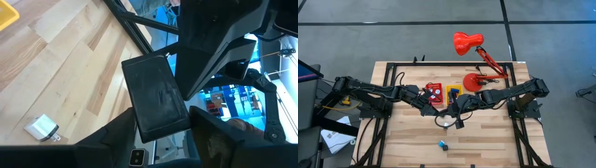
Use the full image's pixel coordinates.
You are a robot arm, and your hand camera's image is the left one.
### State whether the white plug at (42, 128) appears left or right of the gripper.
left

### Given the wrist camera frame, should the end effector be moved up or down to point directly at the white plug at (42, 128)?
down

